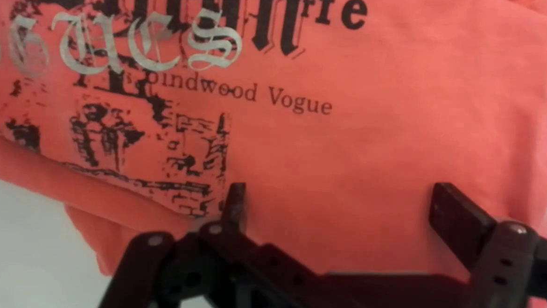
Where in the image do you see the cloth, and how far from the camera (in millimeters)? (x=367, y=134), 155 millimeters
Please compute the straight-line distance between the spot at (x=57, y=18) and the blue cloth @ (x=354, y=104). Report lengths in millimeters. no blue cloth in view
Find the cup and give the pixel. not in view
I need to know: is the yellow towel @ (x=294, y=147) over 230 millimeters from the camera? not in view
